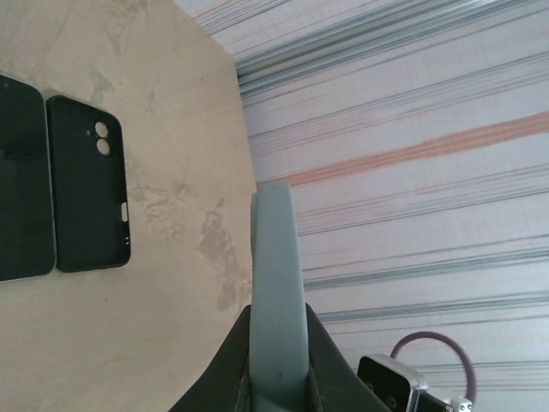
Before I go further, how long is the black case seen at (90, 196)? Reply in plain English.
Maybe 6.0 inches.

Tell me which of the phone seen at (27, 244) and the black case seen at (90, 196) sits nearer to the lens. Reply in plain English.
Pretty sure it's the phone.

